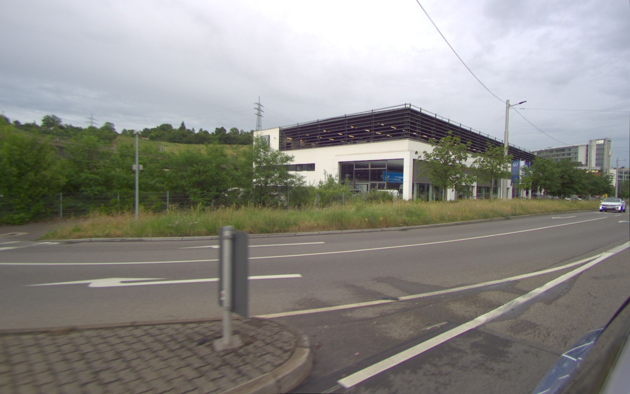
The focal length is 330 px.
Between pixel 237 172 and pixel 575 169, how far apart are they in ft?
177

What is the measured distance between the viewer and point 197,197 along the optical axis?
1872 cm

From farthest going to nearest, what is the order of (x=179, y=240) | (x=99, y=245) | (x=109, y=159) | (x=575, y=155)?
(x=575, y=155) > (x=109, y=159) > (x=179, y=240) > (x=99, y=245)

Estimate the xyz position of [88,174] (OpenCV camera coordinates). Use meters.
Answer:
(-11.73, -0.94, 17.19)

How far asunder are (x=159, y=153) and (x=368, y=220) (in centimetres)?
1290

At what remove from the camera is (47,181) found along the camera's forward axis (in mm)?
16259

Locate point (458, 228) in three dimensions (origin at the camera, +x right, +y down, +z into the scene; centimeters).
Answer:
(699, 161, 1545)

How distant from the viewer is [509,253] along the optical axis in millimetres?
8742

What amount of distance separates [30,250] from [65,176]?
9.90 meters

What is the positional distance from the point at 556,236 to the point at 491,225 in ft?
14.5

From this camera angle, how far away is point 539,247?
32.4 ft

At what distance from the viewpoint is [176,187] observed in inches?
827

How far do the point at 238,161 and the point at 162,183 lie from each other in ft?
16.2

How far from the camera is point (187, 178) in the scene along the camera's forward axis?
19.0m

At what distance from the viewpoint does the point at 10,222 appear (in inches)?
583

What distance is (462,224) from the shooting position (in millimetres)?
17846

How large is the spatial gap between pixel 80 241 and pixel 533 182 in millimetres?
43947

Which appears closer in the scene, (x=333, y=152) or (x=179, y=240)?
(x=179, y=240)

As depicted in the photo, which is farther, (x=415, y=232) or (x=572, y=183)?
(x=572, y=183)

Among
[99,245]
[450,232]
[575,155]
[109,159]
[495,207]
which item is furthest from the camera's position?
[575,155]

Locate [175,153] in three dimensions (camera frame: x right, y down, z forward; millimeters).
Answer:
(-8149, -2303, 19665)

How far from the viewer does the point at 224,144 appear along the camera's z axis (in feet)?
65.5

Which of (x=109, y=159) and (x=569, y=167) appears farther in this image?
(x=569, y=167)
